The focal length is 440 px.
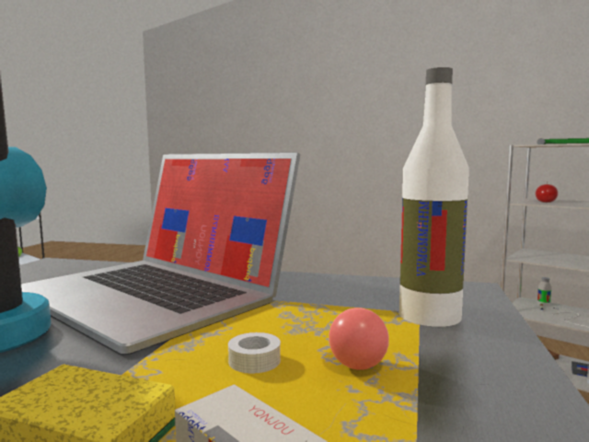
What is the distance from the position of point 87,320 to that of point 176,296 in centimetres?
11.8

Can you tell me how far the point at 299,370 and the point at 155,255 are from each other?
0.466 metres

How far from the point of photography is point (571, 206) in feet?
5.211

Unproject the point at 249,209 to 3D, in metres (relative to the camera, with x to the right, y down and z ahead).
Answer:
(-0.067, -0.017, 0.667)

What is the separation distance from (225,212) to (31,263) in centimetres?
43.9

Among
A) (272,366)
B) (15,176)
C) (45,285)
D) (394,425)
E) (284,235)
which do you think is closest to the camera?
(394,425)

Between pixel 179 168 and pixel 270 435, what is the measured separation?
0.619 meters

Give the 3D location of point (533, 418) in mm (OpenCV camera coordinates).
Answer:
(184, 152, 341)

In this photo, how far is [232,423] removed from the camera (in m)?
0.267

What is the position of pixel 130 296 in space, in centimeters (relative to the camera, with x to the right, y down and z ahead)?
(-22.5, 10.4, 60.7)

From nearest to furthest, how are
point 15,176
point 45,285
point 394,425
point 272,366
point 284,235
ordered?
point 394,425, point 272,366, point 15,176, point 284,235, point 45,285

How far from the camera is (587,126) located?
7.927 ft

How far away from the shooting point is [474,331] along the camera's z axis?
51.0 cm

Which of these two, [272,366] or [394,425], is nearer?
[394,425]

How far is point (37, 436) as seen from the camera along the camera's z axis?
0.285m

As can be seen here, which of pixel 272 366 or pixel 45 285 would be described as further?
pixel 45 285

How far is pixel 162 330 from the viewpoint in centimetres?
48.9

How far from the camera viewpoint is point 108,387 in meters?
0.328

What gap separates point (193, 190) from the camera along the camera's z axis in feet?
2.500

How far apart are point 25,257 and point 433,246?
2153mm

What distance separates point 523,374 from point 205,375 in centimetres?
29.4

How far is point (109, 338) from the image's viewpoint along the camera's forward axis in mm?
468

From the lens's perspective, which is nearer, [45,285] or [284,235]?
[284,235]
